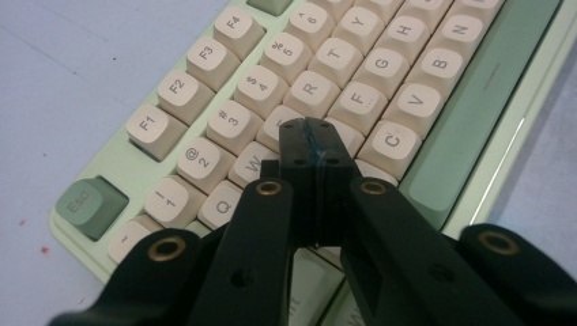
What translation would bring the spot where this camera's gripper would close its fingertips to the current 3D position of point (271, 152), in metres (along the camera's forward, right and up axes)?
(0.003, -0.011, -0.001)

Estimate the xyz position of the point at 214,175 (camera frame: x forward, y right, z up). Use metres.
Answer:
(0.110, -0.028, -0.005)

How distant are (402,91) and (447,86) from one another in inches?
0.64

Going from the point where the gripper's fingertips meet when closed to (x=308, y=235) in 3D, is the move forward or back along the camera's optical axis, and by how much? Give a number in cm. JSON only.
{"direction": "back", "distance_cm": 2.0}

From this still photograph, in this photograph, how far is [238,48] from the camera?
0.128 meters

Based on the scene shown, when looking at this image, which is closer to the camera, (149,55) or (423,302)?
(423,302)

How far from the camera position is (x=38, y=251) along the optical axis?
0.482 feet

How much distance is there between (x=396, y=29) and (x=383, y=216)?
9.0 cm

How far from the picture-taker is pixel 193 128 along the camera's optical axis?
0.123m

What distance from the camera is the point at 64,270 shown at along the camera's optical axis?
141 mm

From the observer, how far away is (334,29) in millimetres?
129

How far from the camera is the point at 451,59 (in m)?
0.112

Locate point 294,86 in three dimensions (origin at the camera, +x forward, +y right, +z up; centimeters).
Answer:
(11.8, 0.2, 3.1)

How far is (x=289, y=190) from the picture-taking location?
0.076 meters

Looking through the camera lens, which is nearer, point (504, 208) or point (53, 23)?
point (504, 208)

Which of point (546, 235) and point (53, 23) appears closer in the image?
point (546, 235)

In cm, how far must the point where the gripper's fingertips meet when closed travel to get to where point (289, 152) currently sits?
2.1

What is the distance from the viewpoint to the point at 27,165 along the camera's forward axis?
170mm

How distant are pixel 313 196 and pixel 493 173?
0.068 metres

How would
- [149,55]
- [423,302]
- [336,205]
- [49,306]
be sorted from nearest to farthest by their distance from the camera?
1. [423,302]
2. [336,205]
3. [49,306]
4. [149,55]

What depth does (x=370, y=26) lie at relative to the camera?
0.124 meters

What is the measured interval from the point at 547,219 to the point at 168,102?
0.510 ft

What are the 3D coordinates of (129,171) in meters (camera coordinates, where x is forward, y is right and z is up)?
(0.120, -0.065, -0.003)

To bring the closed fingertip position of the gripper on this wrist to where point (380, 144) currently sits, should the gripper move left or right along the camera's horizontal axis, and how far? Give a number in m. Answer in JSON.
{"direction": "right", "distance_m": 0.028}

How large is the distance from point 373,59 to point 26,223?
0.626 ft

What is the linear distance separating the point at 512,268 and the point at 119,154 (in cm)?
13.5

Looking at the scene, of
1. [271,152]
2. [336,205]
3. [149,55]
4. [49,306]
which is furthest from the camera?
[149,55]
